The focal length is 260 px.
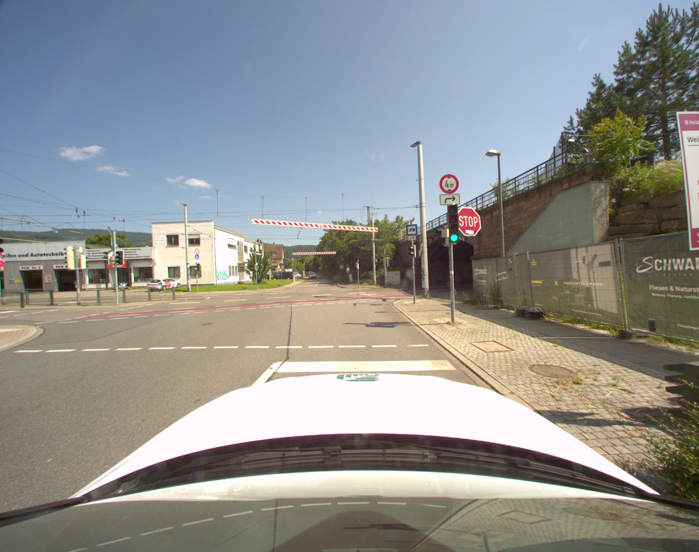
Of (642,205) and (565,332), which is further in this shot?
(642,205)

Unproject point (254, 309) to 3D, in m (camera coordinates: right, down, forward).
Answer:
(-4.74, 1.65, 12.43)

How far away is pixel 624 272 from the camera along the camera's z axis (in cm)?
523

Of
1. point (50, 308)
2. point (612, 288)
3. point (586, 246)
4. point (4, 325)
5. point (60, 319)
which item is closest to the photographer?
point (612, 288)

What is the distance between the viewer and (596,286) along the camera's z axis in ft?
19.3

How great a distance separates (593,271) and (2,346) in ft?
44.9

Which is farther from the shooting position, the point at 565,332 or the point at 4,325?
the point at 4,325

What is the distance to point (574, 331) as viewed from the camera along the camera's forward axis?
606 cm

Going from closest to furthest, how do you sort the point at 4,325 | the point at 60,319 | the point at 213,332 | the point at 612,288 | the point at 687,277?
the point at 687,277 < the point at 612,288 < the point at 213,332 < the point at 4,325 < the point at 60,319

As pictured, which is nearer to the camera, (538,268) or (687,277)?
(687,277)

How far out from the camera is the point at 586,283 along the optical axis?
6.15m

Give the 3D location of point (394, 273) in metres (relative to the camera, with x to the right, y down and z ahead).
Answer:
(5.22, -0.10, 34.02)

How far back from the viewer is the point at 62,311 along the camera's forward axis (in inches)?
532

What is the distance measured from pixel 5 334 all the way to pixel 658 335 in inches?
625

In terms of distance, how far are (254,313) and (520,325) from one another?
9.64 metres

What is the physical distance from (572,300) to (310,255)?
28845 mm

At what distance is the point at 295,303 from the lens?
48.5 ft

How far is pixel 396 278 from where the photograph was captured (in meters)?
33.9

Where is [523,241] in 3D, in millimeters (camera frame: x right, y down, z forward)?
(9155, -1742, 14184)

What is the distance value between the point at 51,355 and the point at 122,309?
32.7 feet

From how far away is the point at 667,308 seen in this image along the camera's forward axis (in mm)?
4548

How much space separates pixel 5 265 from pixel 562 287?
5122 cm

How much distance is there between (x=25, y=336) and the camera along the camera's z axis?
7.20m
